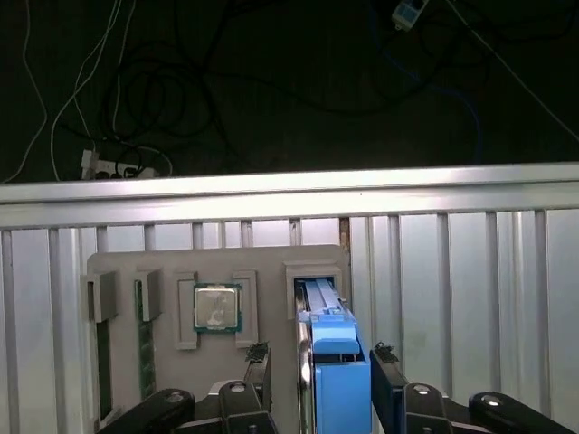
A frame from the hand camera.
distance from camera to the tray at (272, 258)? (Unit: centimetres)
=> 28.4cm
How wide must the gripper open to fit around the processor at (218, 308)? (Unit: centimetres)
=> 3.6cm
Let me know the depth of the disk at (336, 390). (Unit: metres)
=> 0.132m
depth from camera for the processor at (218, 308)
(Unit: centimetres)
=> 27.2cm
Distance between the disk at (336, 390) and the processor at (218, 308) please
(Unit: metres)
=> 0.157m
